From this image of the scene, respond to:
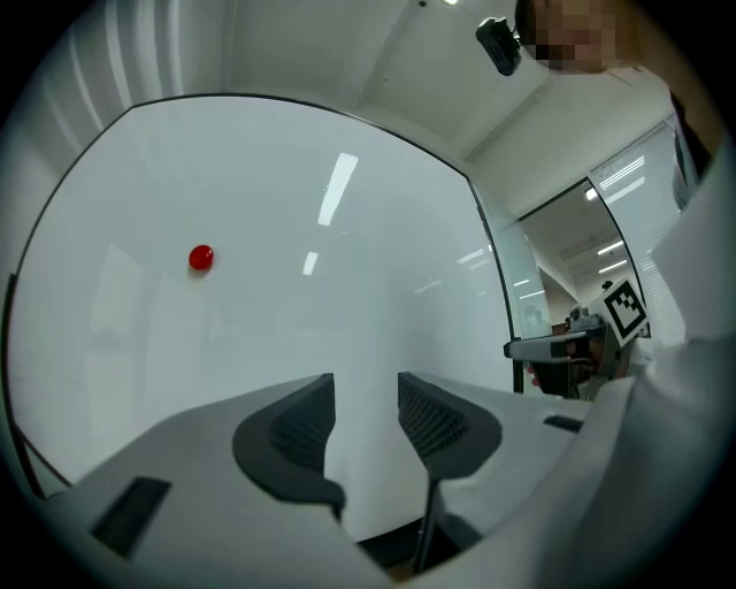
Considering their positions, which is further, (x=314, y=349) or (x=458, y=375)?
(x=458, y=375)

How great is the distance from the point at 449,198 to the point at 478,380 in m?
0.428

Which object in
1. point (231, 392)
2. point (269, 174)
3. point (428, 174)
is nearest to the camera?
point (231, 392)

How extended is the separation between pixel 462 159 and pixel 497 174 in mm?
497

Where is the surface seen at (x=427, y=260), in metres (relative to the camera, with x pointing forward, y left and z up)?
(0.286, -0.104, 0.052)

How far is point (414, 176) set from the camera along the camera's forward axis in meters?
0.363

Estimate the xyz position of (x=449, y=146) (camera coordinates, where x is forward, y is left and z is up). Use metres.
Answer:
(1.750, -1.073, 1.878)

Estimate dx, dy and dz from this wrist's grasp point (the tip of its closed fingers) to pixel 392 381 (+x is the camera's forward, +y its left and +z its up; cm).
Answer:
(8.9, -2.4, -5.9)

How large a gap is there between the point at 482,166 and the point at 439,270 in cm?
261.6

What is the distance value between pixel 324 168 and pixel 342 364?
0.304 metres

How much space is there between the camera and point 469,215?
1.385 feet

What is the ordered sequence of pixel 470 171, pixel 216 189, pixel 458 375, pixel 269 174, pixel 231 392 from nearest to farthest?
pixel 231 392, pixel 216 189, pixel 269 174, pixel 458 375, pixel 470 171

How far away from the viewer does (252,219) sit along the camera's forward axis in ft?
0.608

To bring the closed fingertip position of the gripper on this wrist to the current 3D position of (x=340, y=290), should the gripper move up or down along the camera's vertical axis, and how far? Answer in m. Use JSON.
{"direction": "up", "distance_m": 0.054}

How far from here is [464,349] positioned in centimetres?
26.5

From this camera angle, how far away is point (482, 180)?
179.9cm

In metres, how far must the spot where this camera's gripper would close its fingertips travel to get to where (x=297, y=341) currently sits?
0.101

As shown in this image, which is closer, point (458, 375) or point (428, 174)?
point (458, 375)

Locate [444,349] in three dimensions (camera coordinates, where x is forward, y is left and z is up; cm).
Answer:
(24.7, -12.0, -9.0)

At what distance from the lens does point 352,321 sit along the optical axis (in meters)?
0.201

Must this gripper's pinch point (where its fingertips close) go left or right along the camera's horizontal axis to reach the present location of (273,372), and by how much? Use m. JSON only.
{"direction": "left", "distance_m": 0.101}

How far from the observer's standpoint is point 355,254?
231 mm

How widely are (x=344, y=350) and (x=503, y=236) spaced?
1.399 m

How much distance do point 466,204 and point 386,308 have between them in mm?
440

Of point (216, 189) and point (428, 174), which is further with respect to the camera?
point (428, 174)

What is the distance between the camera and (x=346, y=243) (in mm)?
230

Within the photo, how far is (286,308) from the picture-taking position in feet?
0.575
